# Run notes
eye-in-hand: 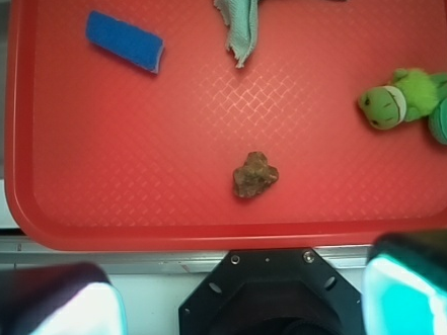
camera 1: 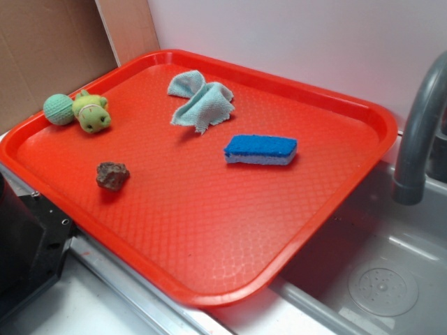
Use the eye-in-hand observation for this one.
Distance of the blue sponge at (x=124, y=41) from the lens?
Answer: 10.5 in from the camera.
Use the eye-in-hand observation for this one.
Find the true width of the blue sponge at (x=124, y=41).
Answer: That'd be about 1.1 in.
